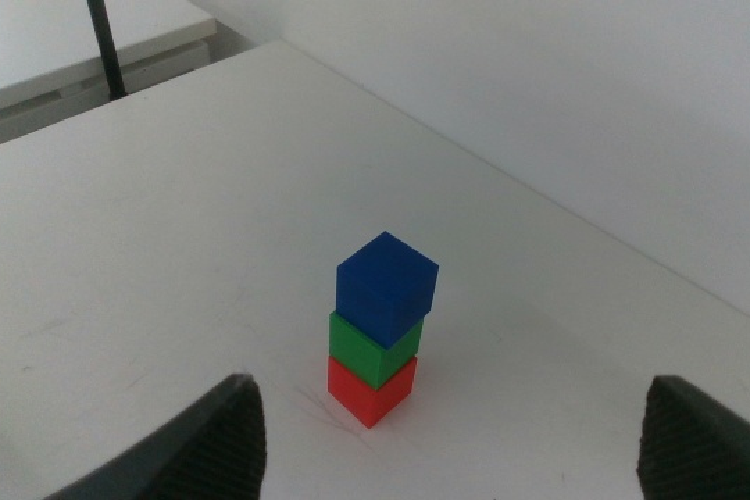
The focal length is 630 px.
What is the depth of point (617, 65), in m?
0.615
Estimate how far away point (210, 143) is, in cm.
74.2
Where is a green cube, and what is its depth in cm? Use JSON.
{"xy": [372, 361], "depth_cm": 44.9}
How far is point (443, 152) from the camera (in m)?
0.789
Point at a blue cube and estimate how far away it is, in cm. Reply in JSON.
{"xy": [388, 275], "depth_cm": 41.3}
